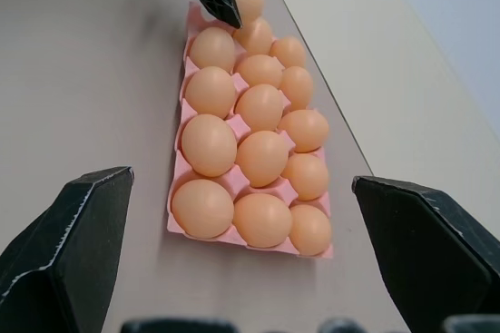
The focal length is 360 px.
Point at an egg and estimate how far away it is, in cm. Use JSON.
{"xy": [263, 219], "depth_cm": 24.8}
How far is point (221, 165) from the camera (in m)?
0.251
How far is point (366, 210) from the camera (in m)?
0.096
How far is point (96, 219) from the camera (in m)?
0.073
